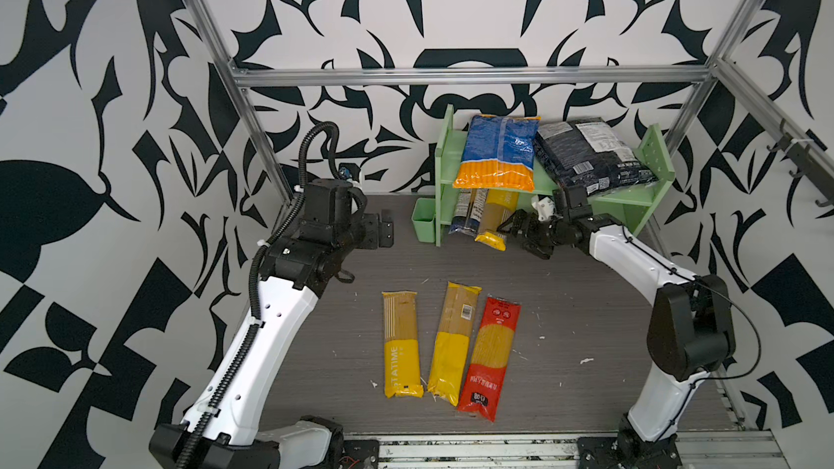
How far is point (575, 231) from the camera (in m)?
0.693
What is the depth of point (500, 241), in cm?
92.4
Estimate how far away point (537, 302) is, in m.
0.978
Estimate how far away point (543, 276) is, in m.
1.039
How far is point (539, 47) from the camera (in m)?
0.921
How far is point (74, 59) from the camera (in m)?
0.563
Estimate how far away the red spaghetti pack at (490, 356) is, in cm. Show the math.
Real size ≈ 28.1 cm
Endpoints: (476, 414), (505, 298)
Size in pixels = √((505 - 476)² + (414 - 298)²) = 120 px
Focal length ≈ 380 px
Depth = focal length × real size / size in pixels = 380 × 28.1 / 120 = 89.0 cm
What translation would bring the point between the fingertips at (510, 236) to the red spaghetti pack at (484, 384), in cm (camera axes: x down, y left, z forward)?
32.2, 7.3, -10.5
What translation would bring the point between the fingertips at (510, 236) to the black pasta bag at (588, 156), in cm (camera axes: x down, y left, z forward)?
-18.3, -16.6, -7.7
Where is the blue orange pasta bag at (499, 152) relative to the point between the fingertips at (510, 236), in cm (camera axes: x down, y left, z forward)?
-19.4, 3.6, -6.8
